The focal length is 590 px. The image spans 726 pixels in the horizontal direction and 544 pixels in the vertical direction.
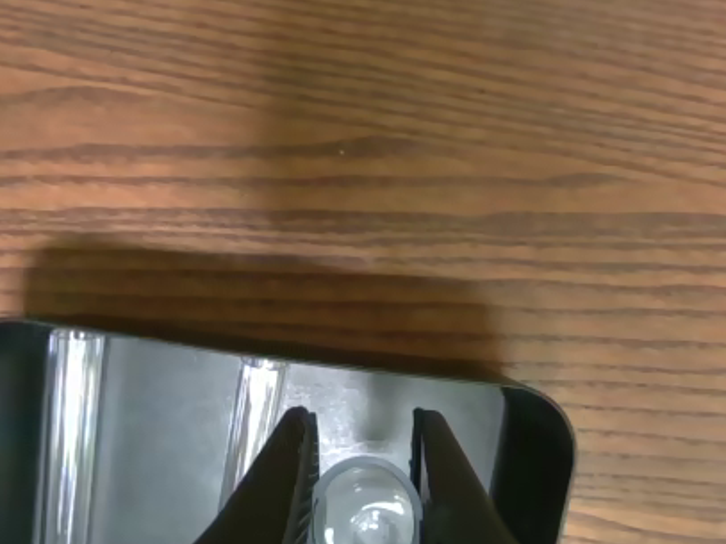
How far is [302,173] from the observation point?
0.206 m

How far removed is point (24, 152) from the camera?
8.07 inches

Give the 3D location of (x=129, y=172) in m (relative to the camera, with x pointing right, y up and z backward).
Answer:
(-0.082, 0.035, -0.206)

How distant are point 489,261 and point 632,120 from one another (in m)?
0.072

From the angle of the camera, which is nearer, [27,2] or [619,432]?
[27,2]

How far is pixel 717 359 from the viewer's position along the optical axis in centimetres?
22.1

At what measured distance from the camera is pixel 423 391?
0.214 metres

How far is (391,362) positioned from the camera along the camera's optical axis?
0.704ft

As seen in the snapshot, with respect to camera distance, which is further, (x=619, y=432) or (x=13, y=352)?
(x=619, y=432)

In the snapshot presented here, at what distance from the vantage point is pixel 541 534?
0.189 metres

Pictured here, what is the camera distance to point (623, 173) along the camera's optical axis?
212 millimetres

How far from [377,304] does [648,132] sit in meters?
0.117

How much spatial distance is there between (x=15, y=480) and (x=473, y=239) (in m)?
0.181

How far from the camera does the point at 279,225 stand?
0.208m

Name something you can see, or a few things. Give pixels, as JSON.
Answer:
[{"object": "clear test tube", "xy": [364, 519]}]

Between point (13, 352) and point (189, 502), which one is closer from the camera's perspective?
point (13, 352)

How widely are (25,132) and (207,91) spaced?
0.066 metres

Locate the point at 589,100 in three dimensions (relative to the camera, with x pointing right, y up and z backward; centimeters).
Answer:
(8.2, 6.2, -20.9)
